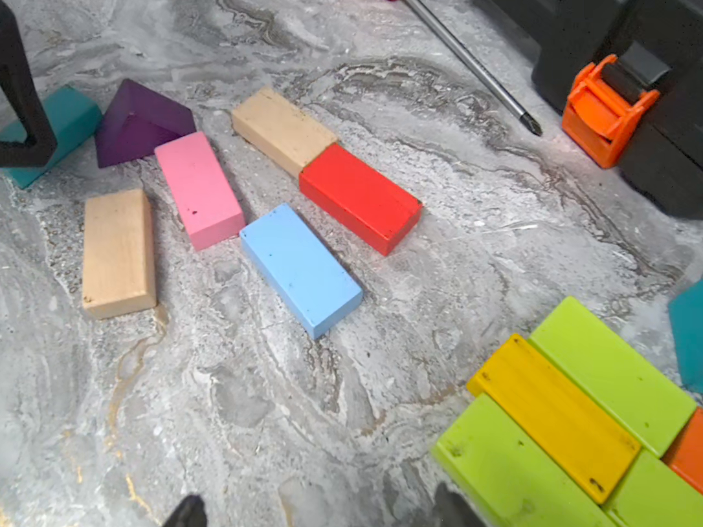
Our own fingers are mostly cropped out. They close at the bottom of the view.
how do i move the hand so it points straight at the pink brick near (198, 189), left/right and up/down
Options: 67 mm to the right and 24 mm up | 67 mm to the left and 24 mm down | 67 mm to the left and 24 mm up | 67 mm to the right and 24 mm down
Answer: 67 mm to the left and 24 mm up
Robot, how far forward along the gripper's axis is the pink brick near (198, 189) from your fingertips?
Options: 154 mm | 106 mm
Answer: 154 mm
